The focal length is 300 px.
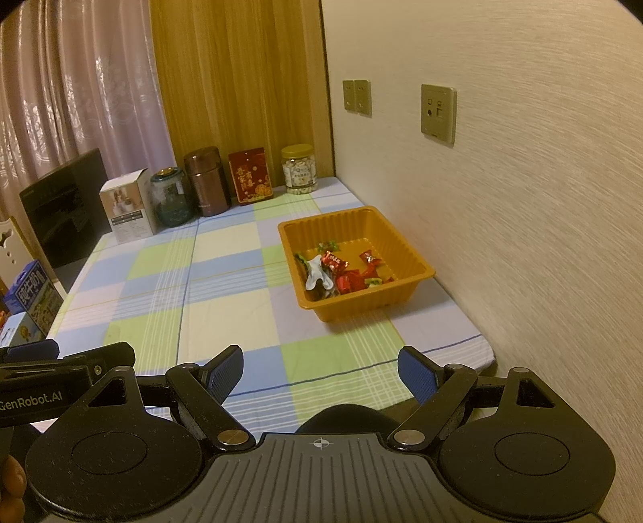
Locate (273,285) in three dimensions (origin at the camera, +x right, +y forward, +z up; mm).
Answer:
(-90, 566, -13)

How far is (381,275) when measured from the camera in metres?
0.553

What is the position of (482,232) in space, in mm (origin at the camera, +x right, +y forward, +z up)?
(227, 377, 65)

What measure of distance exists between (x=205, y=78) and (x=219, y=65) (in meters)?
0.054

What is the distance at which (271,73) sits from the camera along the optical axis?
0.740 meters

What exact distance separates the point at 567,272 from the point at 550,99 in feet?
0.594

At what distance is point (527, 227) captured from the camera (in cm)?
28.9

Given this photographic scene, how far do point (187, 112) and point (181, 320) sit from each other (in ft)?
2.084

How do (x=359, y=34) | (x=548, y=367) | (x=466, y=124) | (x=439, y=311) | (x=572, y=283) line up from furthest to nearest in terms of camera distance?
1. (x=359, y=34)
2. (x=439, y=311)
3. (x=466, y=124)
4. (x=548, y=367)
5. (x=572, y=283)

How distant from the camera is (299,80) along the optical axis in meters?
0.774

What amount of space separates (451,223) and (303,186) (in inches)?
21.28

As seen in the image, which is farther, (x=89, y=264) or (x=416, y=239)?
(x=89, y=264)

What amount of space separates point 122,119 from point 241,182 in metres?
1.196

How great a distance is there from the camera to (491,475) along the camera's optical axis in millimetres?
41

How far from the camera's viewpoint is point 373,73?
52.8 centimetres

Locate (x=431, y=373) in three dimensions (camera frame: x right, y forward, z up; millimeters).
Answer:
(39, 97, -33)

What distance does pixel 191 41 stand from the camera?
60.7 centimetres

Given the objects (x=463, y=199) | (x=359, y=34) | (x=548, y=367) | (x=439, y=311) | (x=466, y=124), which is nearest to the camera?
(x=548, y=367)

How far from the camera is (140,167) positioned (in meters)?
1.488

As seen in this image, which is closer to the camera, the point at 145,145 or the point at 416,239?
the point at 416,239

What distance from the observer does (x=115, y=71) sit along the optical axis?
3.554 ft

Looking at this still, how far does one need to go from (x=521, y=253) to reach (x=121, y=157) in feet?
6.262

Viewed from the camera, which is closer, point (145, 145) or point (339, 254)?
point (339, 254)
